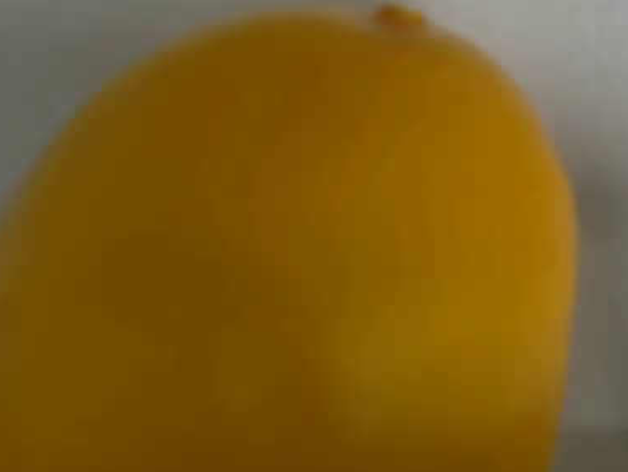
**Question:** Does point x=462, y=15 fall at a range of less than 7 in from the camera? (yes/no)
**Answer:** Yes.

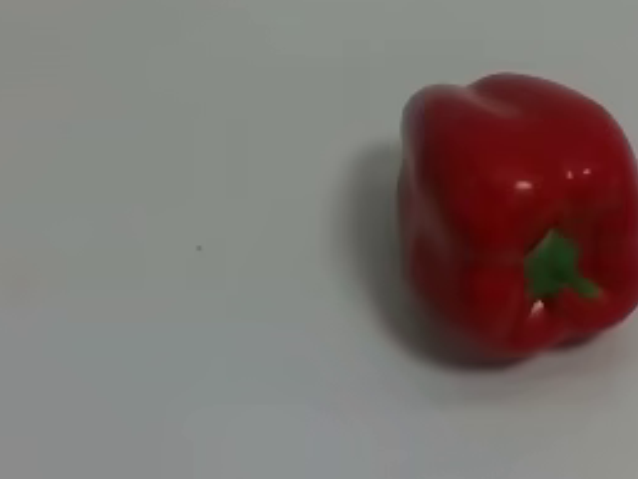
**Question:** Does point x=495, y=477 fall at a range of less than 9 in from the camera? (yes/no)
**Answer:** No.

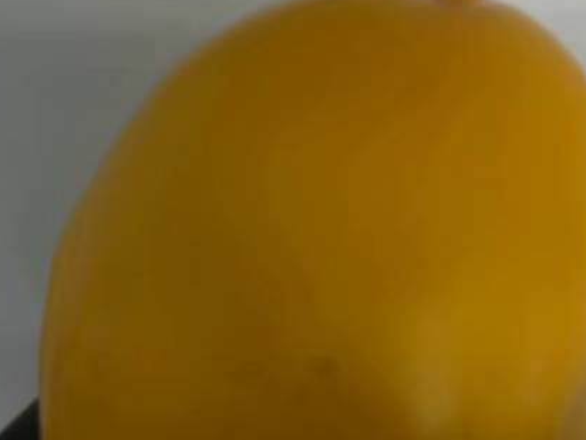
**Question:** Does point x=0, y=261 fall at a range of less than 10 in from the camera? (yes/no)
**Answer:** Yes.

